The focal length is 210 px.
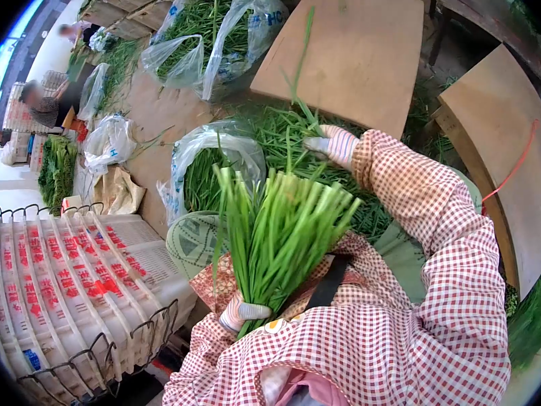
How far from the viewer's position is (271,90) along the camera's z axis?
0.414 m

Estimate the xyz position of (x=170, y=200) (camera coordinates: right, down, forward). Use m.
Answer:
(-0.431, -0.012, 0.822)

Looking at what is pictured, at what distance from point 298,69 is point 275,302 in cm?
47.1

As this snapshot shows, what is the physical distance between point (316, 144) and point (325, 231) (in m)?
0.142

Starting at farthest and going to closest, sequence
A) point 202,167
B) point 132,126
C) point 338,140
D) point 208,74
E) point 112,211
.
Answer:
point 132,126 > point 112,211 > point 202,167 > point 208,74 > point 338,140

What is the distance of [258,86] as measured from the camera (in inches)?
16.72

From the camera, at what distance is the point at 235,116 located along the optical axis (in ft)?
2.780

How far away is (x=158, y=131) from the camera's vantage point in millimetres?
1030

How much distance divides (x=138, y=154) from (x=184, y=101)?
45.9 cm

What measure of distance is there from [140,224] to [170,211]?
0.352 meters

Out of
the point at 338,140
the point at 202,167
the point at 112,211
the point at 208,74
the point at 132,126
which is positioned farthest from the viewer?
the point at 132,126

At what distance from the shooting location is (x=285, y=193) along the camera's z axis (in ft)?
0.986

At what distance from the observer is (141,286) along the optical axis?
2.006 feet

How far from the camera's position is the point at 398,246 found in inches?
12.67

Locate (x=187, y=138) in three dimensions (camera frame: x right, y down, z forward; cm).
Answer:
(-35.3, -27.6, 80.9)

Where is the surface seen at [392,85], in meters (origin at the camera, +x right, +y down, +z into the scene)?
(0.258, -0.253, 0.338)

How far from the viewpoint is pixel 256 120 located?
0.791m

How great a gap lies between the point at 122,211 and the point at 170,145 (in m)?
0.503

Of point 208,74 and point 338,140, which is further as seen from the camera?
point 208,74

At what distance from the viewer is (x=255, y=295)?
0.315m

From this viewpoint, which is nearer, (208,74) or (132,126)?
(208,74)

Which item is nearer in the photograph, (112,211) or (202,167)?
(202,167)

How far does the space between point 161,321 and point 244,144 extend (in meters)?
0.698
